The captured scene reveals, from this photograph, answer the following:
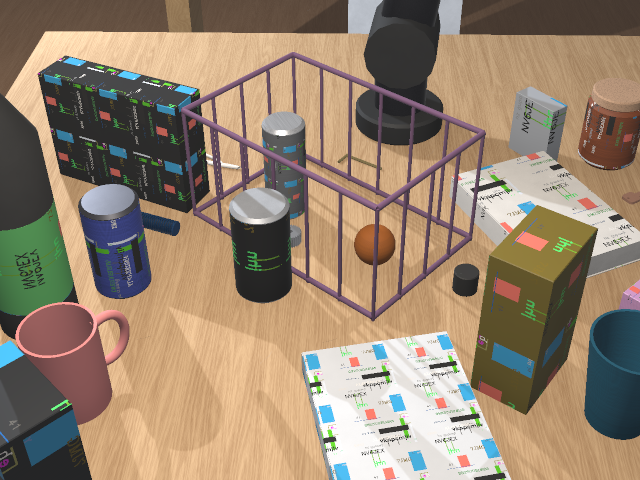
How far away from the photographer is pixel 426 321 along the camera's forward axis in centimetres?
100.1

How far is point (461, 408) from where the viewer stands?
869 mm

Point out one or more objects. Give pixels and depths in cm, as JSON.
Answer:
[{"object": "mug", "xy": [78, 364], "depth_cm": 84.4}]

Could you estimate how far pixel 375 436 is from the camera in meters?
0.84

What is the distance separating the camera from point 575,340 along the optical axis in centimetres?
97.6

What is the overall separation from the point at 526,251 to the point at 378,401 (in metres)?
0.21

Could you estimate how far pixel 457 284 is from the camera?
3.366ft

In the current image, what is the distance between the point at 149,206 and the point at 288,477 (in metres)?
0.47

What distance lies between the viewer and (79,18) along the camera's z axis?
10.786 ft

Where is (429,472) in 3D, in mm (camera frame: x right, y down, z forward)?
(99, 211, 810)

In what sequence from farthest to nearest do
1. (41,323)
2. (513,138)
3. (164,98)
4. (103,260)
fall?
(513,138), (164,98), (103,260), (41,323)

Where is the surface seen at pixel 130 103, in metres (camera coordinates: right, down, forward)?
(-0.232, -0.167, 1.092)

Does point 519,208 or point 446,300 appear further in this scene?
point 519,208

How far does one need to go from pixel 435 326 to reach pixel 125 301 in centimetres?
35.6

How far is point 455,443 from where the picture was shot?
2.741ft

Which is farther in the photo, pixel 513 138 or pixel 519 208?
pixel 513 138

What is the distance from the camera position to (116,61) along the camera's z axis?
4.907 ft

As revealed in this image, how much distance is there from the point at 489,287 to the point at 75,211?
0.59 meters
